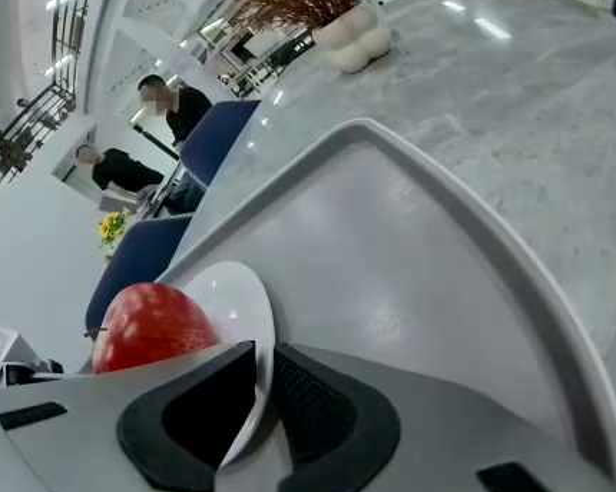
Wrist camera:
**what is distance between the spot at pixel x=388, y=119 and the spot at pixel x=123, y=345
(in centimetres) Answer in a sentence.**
The estimated distance from the spot at pixel x=123, y=345 to the spot at pixel x=388, y=119 is 26.5 centimetres.

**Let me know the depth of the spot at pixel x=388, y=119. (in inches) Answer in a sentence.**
In this image, the depth of the spot at pixel x=388, y=119 is roughly 7.2 inches.

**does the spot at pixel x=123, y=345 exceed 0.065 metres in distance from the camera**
yes

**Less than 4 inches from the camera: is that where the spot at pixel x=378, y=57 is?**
no

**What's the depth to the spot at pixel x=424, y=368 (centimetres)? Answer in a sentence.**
The camera sees the spot at pixel x=424, y=368 at a depth of 8.0 centimetres.

